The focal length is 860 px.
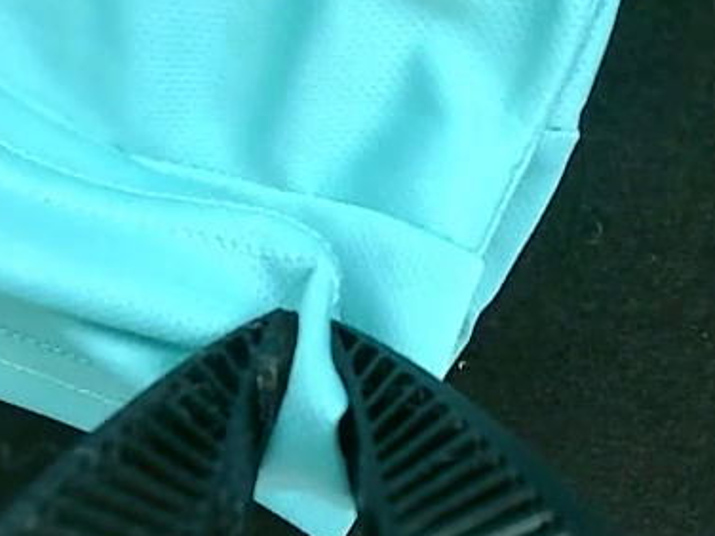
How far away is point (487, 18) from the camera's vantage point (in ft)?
0.451

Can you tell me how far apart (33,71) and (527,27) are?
0.086 m

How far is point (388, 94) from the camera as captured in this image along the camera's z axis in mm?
144

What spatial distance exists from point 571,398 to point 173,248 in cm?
8.9

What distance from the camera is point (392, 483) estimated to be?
9.7cm

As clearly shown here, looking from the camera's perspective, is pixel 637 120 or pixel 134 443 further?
pixel 637 120

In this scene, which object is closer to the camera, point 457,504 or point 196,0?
point 457,504

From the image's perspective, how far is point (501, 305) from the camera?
0.564 ft

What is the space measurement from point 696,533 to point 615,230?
73mm

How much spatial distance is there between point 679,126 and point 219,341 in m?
0.092

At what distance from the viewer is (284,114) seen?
14.8 centimetres

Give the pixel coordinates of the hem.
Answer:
[301,320]

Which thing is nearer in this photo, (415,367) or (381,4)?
(415,367)

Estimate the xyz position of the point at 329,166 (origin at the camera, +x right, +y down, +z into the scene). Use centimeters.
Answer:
(-0.5, -1.8, 14.9)

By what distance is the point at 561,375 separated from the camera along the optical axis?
7.01 inches

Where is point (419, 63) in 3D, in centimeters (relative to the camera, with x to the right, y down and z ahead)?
(1.0, -3.4, 14.1)

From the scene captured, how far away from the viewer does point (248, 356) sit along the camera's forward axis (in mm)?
121

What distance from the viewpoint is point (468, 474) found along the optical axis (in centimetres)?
9.8
